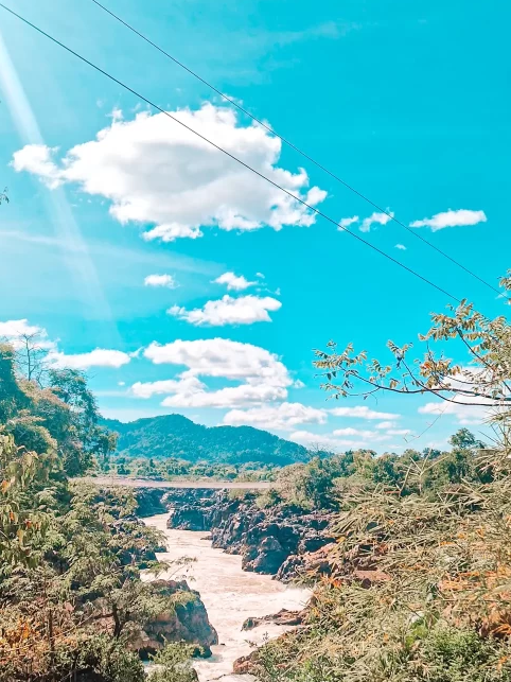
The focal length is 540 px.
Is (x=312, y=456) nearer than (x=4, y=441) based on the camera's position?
No

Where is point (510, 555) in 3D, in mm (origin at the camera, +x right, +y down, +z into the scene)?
(1047, 894, 2199)

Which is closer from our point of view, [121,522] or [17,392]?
[121,522]

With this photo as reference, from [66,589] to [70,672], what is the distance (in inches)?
64.4

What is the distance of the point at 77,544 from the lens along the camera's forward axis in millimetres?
10830

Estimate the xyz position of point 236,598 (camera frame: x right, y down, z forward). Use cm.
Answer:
(-89, 1256, 2449)

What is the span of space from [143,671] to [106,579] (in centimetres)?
184

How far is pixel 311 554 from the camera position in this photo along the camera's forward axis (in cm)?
2555

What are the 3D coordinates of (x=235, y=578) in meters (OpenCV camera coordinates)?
(-1.11, 13.53, 28.75)

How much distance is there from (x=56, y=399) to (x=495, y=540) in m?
27.0

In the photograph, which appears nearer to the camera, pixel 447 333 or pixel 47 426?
pixel 447 333

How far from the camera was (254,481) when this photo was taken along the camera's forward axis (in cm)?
6952

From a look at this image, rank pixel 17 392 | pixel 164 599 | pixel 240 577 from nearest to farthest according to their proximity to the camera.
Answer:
pixel 164 599, pixel 17 392, pixel 240 577

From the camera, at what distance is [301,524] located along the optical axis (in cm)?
3441

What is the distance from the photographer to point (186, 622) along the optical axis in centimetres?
1636

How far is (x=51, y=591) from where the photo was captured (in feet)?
28.7

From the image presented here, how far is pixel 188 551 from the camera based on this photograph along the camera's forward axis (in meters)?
36.4

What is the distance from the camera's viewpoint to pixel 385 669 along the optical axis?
137 inches

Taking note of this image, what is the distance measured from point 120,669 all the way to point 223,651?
10076 mm

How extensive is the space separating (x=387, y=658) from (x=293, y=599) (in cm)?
2331

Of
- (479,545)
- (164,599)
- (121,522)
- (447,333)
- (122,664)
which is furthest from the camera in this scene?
(121,522)

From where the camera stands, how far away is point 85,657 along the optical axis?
812cm

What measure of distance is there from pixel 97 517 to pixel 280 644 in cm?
535
